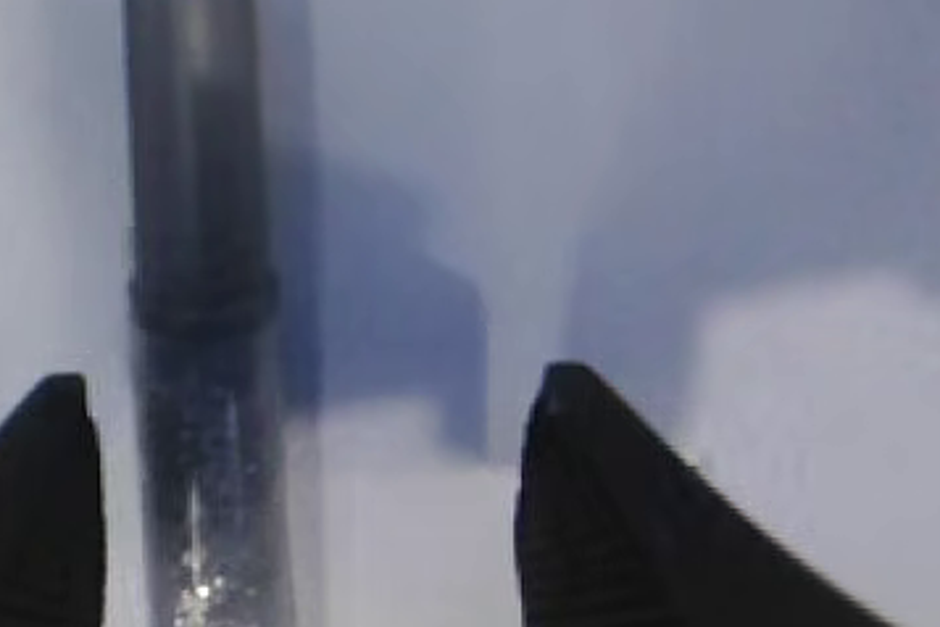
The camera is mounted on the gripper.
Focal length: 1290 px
Input: Gripper vs the grey cap at 198,146 in the camera picture: move up or move down to point straight at it?
Output: Up.
